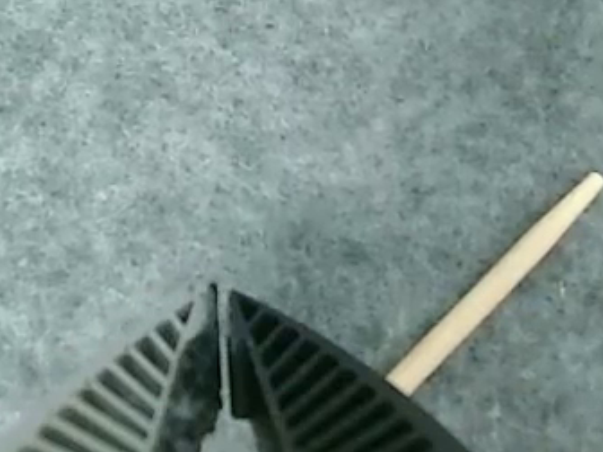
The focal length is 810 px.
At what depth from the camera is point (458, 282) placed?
0.16m

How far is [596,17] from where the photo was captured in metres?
0.17

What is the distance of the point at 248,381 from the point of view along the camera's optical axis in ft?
0.38

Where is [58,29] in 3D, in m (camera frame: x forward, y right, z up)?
(0.158, -0.047, 0.038)

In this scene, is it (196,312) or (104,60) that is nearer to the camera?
(196,312)

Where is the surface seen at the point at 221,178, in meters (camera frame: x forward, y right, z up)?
(0.159, -0.016, 0.009)

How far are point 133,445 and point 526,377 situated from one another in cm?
9.4

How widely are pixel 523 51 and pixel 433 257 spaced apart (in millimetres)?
48

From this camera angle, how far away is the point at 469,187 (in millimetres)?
165

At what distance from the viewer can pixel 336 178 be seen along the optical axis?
162 mm

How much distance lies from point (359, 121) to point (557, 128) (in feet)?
0.14

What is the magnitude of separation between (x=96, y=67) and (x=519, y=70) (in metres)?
0.09

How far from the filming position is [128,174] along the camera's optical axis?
15.7cm

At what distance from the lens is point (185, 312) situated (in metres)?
0.12

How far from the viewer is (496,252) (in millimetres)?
165

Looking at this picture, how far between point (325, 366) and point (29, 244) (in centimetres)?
7.2

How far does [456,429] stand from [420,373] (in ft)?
0.05

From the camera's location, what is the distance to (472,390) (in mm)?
161

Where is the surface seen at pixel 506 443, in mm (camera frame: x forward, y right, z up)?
(161, 41, -43)

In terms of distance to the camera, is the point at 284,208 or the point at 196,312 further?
the point at 284,208

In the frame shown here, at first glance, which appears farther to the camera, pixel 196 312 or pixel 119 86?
pixel 119 86
